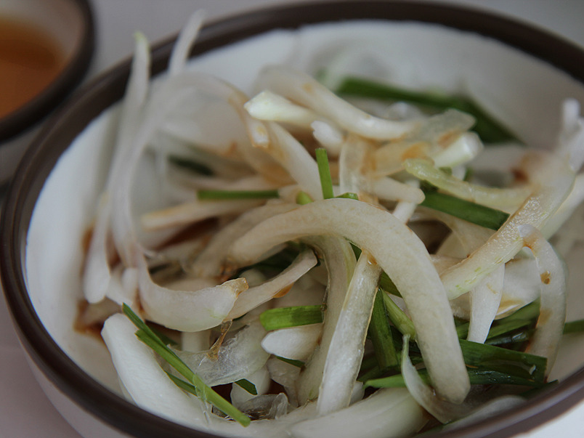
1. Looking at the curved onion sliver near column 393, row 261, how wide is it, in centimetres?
0.8
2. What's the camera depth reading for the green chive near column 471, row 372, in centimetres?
16.3
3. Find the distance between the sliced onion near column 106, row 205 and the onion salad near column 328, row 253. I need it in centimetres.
5.6
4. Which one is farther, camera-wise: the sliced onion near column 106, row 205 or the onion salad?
sliced onion
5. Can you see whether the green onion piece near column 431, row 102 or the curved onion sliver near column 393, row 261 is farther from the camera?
green onion piece
